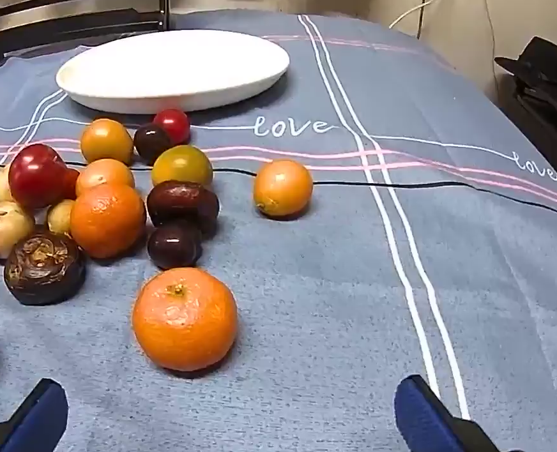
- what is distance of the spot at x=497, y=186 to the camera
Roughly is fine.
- Approximately 288 millimetres
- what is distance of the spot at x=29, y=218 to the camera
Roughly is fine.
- Approximately 205 millimetres
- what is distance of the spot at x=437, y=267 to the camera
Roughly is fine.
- Approximately 224 millimetres
